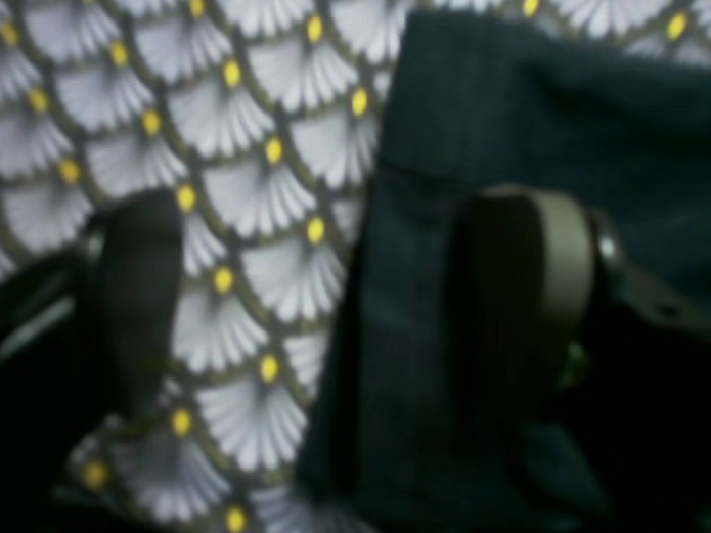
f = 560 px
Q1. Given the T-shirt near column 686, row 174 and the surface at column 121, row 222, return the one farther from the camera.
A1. the T-shirt near column 686, row 174

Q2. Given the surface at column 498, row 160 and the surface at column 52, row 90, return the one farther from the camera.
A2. the surface at column 52, row 90

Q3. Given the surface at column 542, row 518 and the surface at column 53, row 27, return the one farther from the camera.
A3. the surface at column 53, row 27

